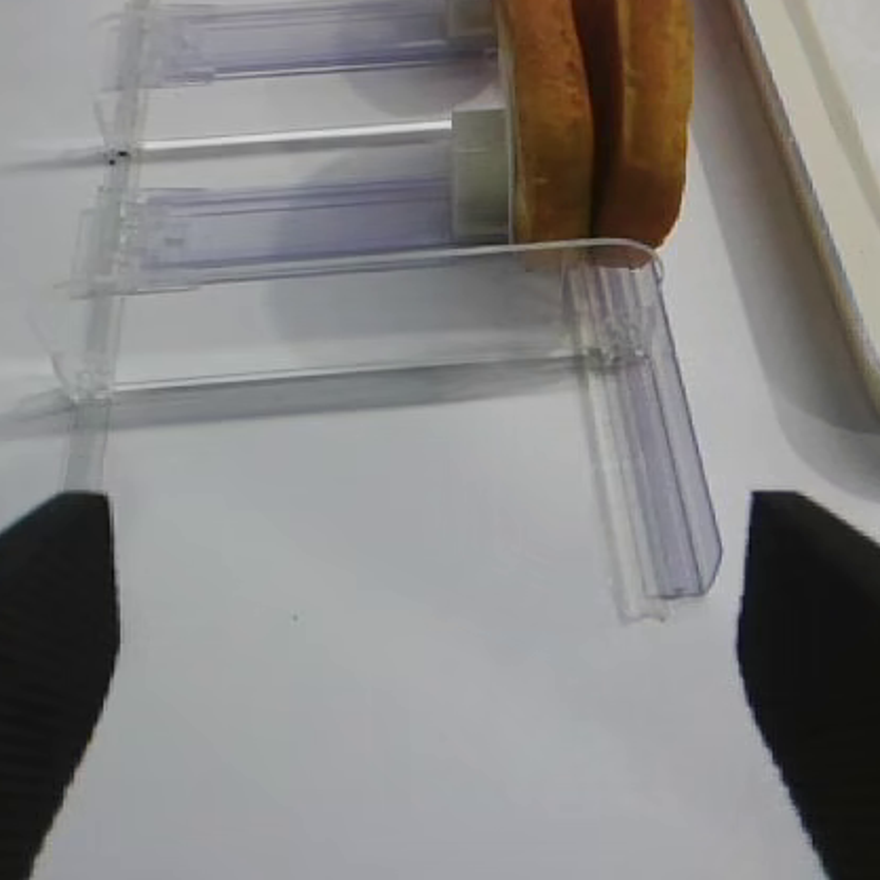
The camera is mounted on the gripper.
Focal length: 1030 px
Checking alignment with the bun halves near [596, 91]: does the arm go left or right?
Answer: Right, that's it.
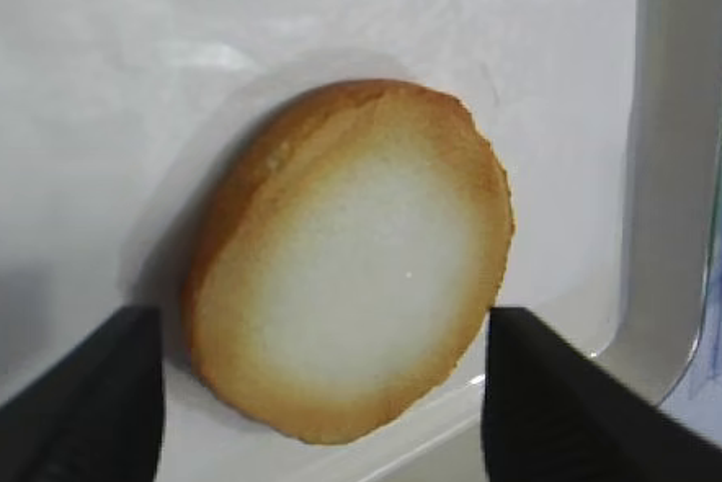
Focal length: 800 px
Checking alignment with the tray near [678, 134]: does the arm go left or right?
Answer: Right, that's it.
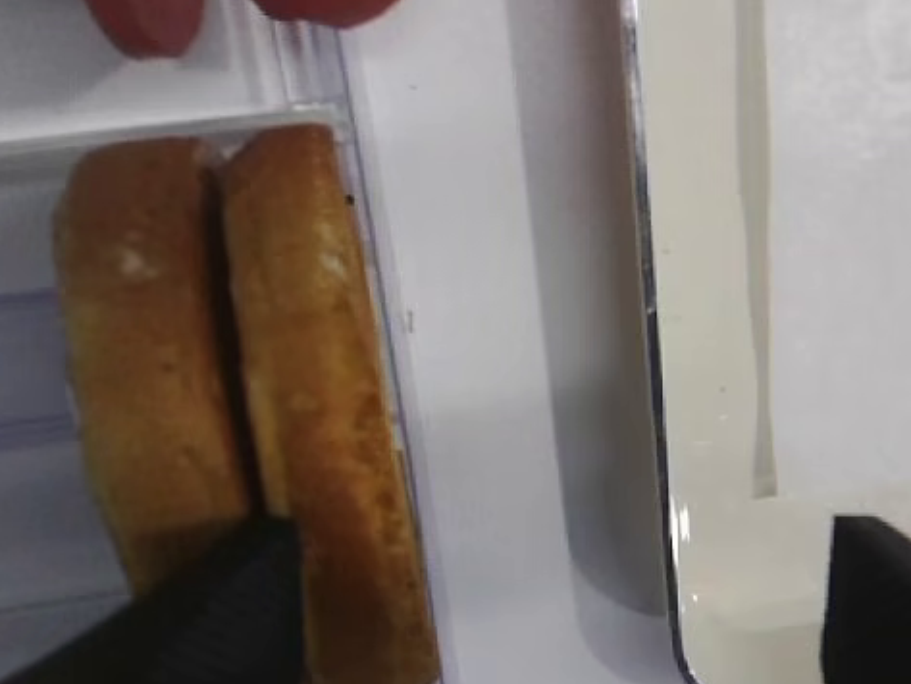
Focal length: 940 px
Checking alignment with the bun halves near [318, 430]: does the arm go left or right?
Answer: Left, that's it.
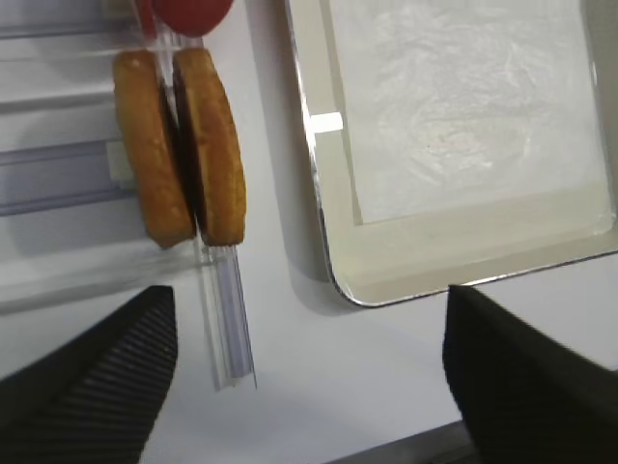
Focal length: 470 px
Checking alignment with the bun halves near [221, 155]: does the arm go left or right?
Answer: Left, that's it.
